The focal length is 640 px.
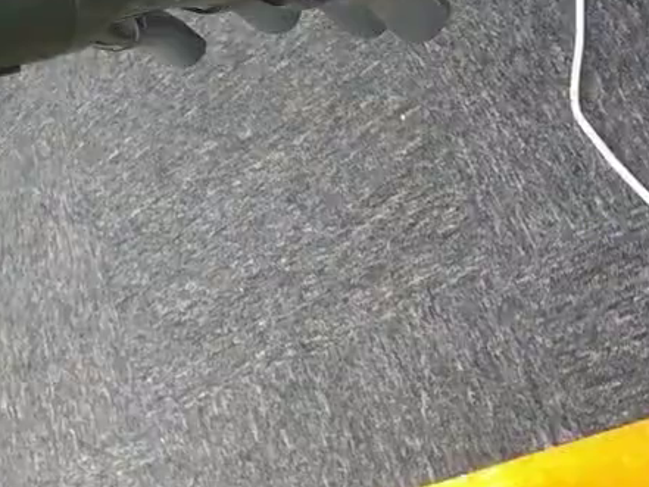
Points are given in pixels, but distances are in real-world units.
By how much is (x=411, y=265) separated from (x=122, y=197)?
0.486m

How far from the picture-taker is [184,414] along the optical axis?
0.842 m

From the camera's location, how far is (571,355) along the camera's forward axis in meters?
0.598

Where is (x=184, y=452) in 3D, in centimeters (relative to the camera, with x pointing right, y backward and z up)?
(-18.7, -83.5, -27.9)

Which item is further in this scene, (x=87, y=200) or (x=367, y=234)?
(x=87, y=200)

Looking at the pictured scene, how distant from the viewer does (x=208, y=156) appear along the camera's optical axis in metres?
0.874

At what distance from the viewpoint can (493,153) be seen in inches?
26.15

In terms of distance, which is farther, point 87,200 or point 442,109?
point 87,200

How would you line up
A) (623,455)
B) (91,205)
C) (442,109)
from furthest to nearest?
(91,205), (442,109), (623,455)

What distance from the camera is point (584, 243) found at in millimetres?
607

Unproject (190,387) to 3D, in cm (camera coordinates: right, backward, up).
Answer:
(-18.1, -84.1, -19.3)

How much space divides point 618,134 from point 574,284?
14.7 centimetres

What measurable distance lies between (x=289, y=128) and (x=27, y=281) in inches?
22.16

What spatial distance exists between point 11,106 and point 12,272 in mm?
306

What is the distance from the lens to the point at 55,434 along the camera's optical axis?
97.6cm

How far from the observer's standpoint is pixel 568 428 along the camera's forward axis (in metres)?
0.591

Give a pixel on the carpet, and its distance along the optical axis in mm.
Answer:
(328, 302), 745 mm

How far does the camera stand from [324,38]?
79.5 centimetres
